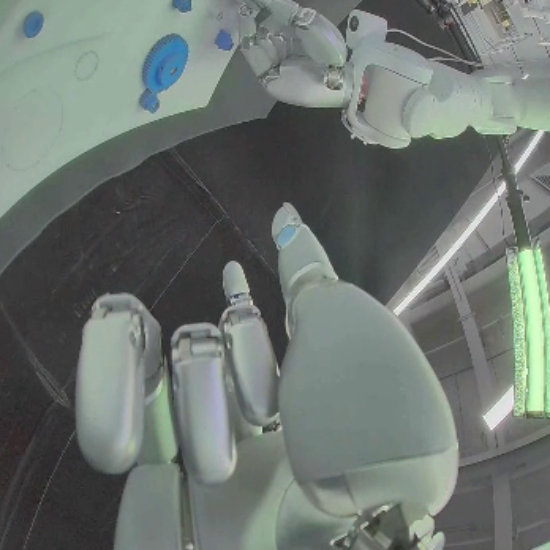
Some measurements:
point (383, 278) camera range ... 124.1 centimeters
point (209, 316) observed depth ... 81.9 centimeters
point (214, 111) depth ... 40.0 centimeters
Distance (point (209, 316), point (411, 180)) ... 116.4 centimeters
estimated 3D distance, point (383, 278) to point (436, 160) ... 67.6 centimeters
deeper object, point (444, 381) vs point (337, 199) ... point (444, 381)
depth at point (436, 160) ... 94.5 centimeters
